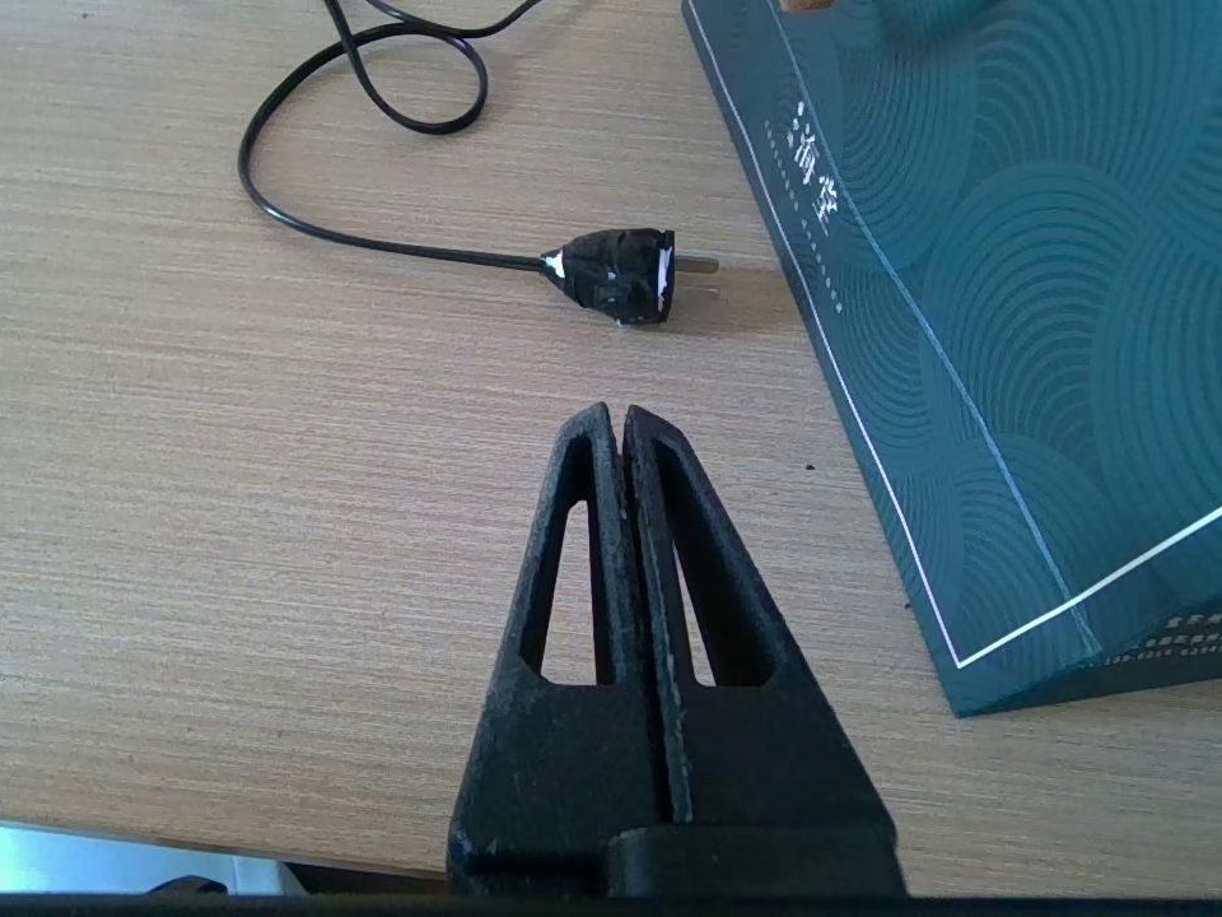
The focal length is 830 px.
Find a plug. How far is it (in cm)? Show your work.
Position in the image: (616, 265)
Edges: (629, 229), (629, 324)
Size in pixels = 324 - 229 = 95 px
Physical size: about 2.9 cm
Depth = focal length * physical size / size in pixels = 830 * 2.9 / 95 = 25.3 cm
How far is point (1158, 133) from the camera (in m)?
0.13
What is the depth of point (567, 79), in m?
0.33
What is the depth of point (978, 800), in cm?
20.9
